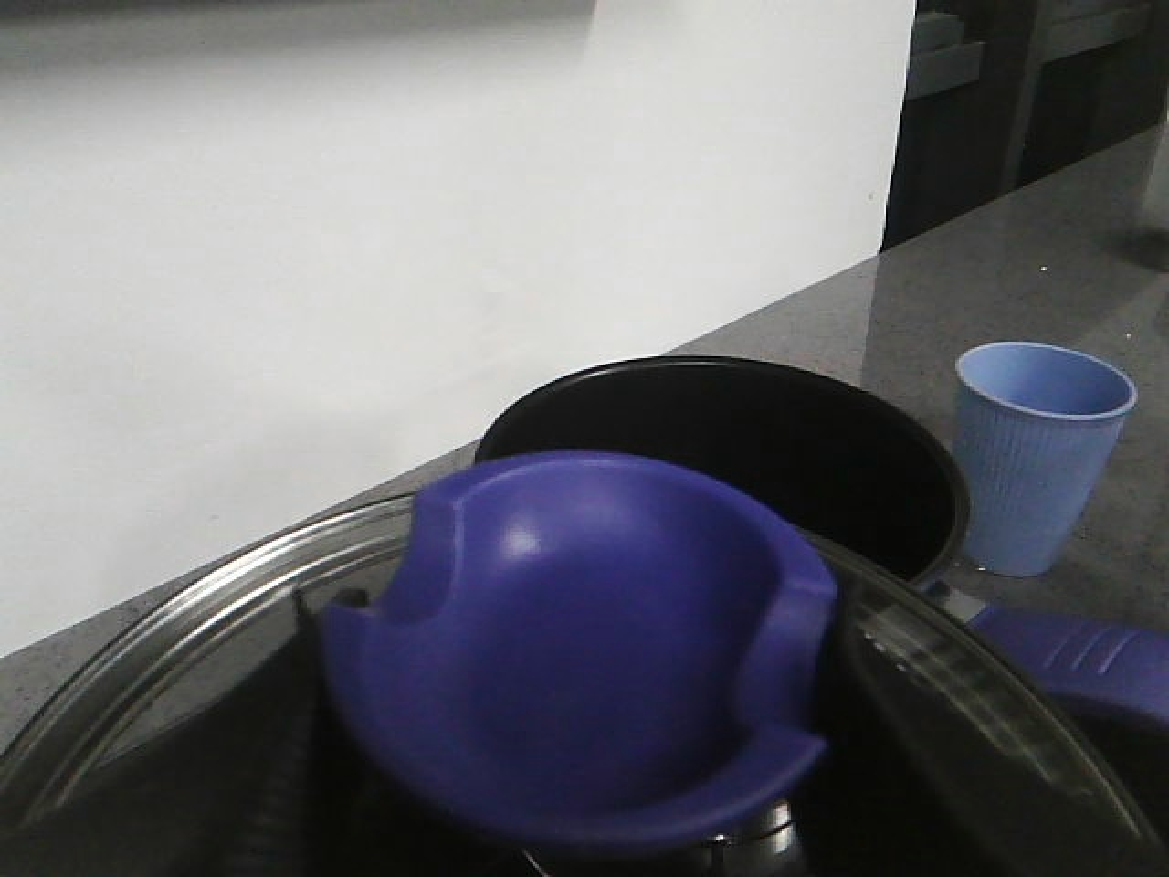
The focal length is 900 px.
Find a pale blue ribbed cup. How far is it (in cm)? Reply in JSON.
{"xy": [1056, 393], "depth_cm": 47.4}
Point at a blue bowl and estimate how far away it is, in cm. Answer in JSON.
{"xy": [578, 667], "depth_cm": 10.6}
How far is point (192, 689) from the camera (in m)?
0.08
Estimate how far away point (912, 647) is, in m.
0.14
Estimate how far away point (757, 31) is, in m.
0.63
